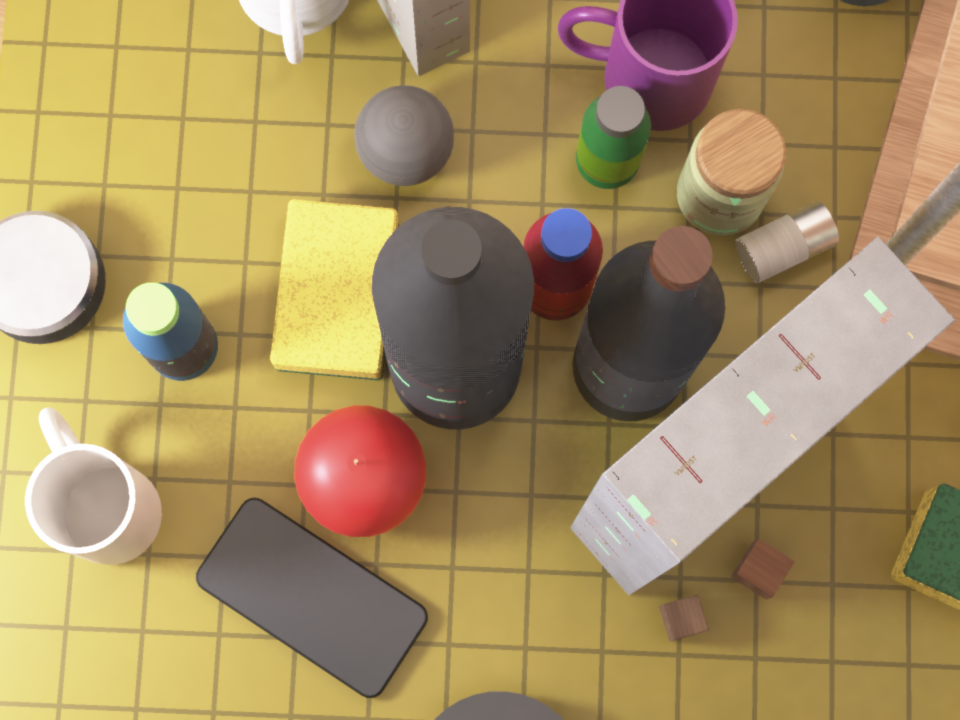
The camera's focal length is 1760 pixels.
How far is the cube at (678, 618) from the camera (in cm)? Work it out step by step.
Physical span ≈ 2.5 cm
Edge pixels: (664, 623), (702, 612)
Span in pixels = √((702 - 664)² + (623 - 612)²) = 40 px
Depth = focal length × physical span / span in pixels = 1760 × 2.5 / 40 = 110.0 cm
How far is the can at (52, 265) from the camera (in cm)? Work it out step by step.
Physical span ≈ 8.5 cm
Edge pixels: (52, 213), (52, 342)
Span in pixels = 342 - 213 = 129 px
Depth = focal length × physical span / span in pixels = 1760 × 8.5 / 129 = 116.0 cm
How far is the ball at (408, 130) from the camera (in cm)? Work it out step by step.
Physical span ≈ 6.5 cm
Edge pixels: (369, 170), (439, 100)
Span in pixels = √((439 - 369)² + (170 - 100)²) = 99 px
Depth = focal length × physical span / span in pixels = 1760 × 6.5 / 99 = 115.6 cm
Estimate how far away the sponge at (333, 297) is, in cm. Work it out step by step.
Physical span ≈ 11.5 cm
Edge pixels: (325, 375), (343, 204)
Span in pixels = √((343 - 325)² + (375 - 204)²) = 172 px
Depth = focal length × physical span / span in pixels = 1760 × 11.5 / 172 = 117.7 cm
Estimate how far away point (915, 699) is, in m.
1.141
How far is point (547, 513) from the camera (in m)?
1.162
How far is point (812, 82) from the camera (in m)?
1.220
